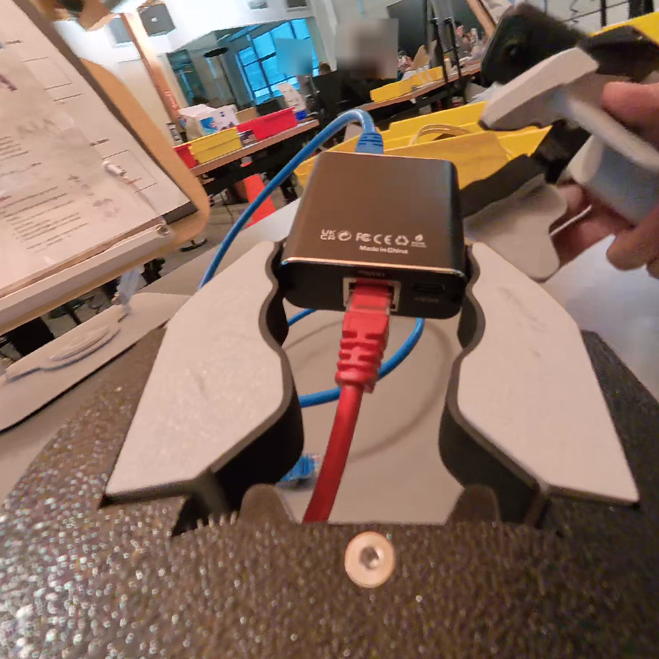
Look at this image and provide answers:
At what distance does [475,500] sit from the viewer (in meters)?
0.06

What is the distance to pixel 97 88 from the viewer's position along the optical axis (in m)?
0.44

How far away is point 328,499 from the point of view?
10.1cm

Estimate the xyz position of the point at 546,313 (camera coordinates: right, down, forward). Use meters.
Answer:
(0.050, -0.004, 0.089)

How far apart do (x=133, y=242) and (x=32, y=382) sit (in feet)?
0.64

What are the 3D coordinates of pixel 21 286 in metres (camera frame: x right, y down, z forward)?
(-0.254, -0.040, 0.370)

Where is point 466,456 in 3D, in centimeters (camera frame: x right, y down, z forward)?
(2.5, 2.2, 7.3)

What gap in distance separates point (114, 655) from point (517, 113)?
0.528ft

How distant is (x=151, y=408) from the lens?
0.256ft

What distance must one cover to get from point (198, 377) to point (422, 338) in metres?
0.23

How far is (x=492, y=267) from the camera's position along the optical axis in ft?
0.34

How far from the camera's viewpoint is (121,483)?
0.07 m

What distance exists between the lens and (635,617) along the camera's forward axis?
45mm

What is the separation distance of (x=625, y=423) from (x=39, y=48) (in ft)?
1.93

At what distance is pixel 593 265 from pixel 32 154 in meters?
0.51

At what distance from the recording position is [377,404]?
0.855 feet

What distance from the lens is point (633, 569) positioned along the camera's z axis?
52 mm
